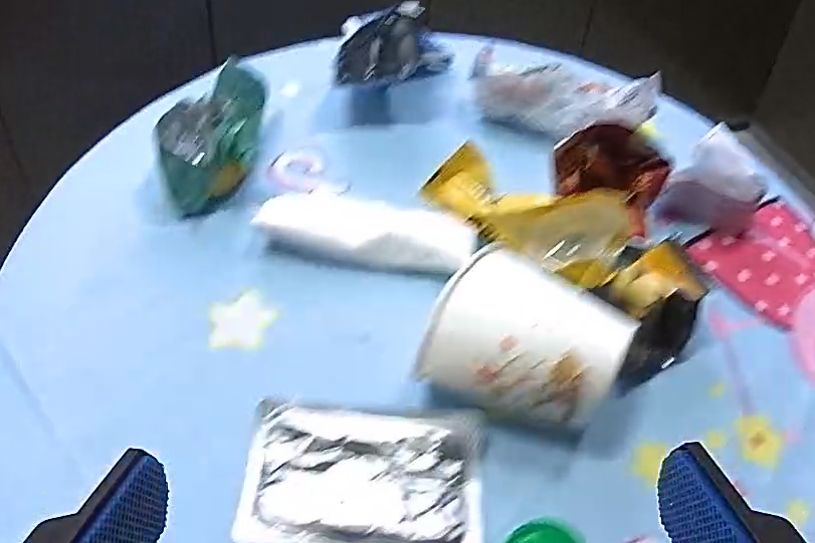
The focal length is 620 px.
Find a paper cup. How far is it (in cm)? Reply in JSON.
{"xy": [514, 340], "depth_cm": 25.2}
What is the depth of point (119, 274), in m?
0.313
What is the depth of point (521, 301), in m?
0.261
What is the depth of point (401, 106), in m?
0.435
